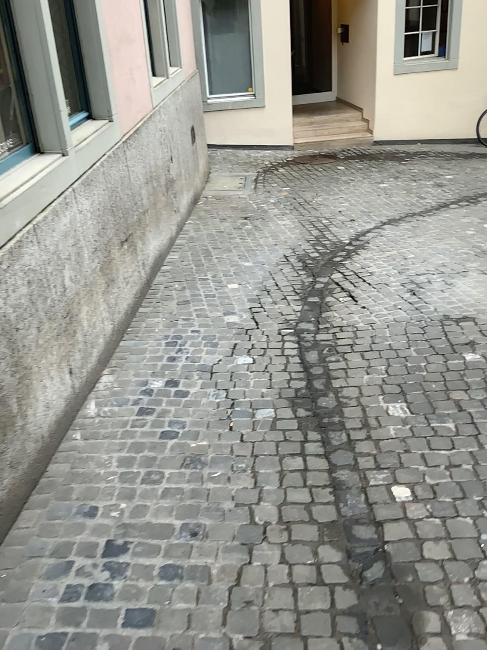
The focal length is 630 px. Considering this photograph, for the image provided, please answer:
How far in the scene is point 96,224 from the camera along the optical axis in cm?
367

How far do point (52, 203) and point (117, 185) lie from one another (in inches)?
47.9

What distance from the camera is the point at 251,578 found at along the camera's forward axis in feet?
7.03

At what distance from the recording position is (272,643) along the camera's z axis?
1.89m

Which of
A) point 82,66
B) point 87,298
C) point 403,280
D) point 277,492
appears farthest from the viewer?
point 403,280

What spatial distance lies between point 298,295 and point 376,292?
557mm

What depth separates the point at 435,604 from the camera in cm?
201

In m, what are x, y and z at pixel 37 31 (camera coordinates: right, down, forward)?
(-1.00, -1.42, 3.03)

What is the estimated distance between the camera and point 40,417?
8.90 feet

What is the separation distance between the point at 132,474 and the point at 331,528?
884 millimetres

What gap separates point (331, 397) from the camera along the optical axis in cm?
327

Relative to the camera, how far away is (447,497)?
246cm

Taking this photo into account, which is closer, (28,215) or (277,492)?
(277,492)

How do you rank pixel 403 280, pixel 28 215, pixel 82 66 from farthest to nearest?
pixel 403 280 → pixel 82 66 → pixel 28 215

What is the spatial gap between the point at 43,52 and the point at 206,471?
217 centimetres

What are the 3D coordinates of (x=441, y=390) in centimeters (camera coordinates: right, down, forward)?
(100, 33, 322)

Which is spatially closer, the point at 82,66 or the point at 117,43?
the point at 82,66

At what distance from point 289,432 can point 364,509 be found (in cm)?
63

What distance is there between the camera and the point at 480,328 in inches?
153

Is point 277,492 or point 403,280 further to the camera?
point 403,280

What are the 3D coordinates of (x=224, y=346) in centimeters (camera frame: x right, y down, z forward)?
(-12, 13, 392)

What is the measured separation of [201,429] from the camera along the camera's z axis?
3.04 meters

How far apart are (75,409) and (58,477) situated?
537mm
